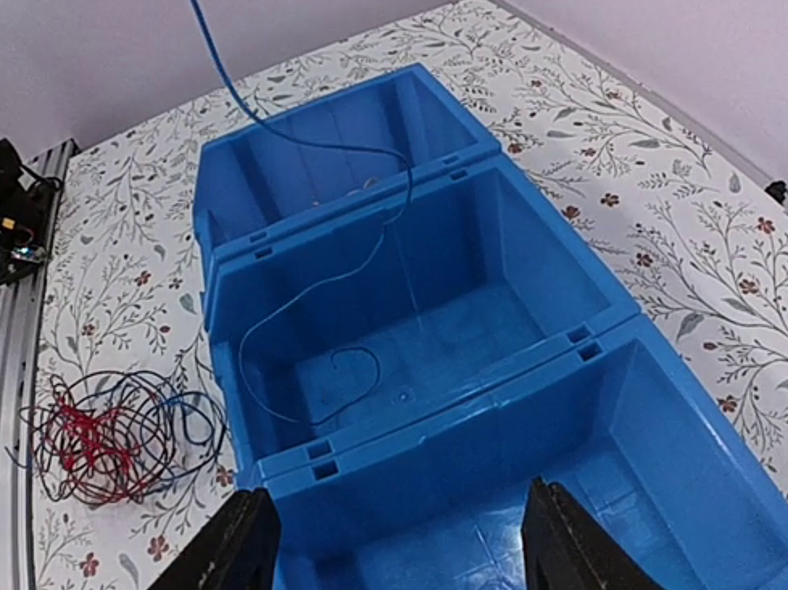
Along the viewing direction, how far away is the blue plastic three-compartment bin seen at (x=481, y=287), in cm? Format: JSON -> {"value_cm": 42.0}
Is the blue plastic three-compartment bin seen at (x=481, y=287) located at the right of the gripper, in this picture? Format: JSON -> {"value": true}
